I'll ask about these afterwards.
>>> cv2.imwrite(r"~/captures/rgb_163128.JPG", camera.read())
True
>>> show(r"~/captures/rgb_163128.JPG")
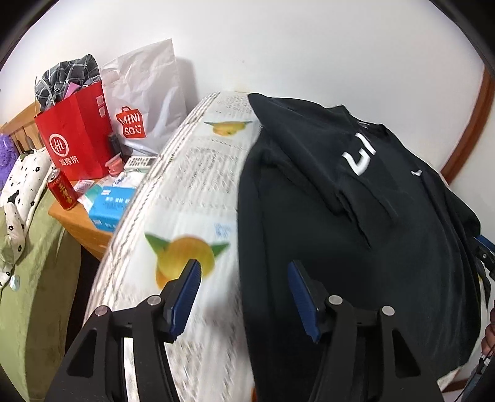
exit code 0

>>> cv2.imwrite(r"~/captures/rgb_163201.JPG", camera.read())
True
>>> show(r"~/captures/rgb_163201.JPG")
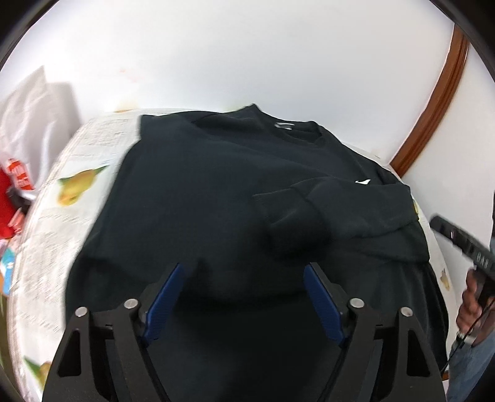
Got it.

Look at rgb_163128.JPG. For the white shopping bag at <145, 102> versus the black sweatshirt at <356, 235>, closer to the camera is the black sweatshirt.
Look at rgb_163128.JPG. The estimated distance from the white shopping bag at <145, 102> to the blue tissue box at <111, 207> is two hundred sixty-one millimetres.
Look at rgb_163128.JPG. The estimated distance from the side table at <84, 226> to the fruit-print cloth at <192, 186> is three hundred sixty-seven millimetres.
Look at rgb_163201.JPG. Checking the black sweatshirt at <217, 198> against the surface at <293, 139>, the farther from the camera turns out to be the surface at <293, 139>.
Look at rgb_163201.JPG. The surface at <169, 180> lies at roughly one hundred seventy-three millimetres from the camera.
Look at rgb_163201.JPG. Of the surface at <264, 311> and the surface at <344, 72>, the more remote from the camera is the surface at <344, 72>.
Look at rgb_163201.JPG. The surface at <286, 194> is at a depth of two hundred twelve millimetres.
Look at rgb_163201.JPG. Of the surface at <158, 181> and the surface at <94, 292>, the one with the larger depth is the surface at <158, 181>.
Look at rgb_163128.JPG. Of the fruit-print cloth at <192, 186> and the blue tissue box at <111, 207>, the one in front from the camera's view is the fruit-print cloth.
